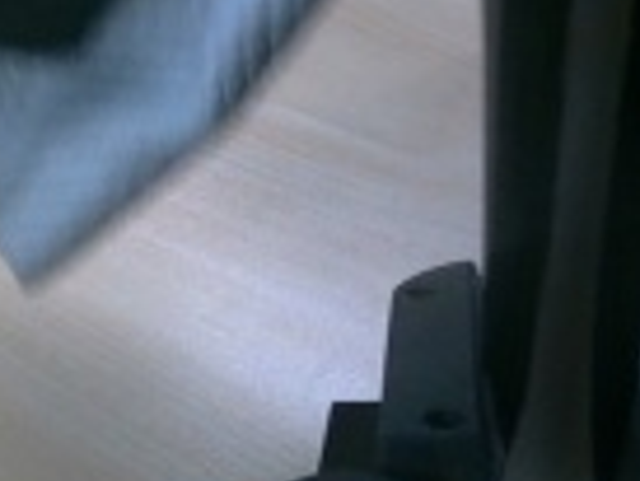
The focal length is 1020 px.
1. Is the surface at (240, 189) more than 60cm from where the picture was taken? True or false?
false
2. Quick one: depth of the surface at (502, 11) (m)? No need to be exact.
0.06m or so.
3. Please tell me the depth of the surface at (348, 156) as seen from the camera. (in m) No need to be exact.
It's 0.23m away.
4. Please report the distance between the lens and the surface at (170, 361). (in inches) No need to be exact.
I'd say 8in.
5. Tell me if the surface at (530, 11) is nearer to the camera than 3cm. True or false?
false
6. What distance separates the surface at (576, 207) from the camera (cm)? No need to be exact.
The surface at (576, 207) sits about 7cm away.
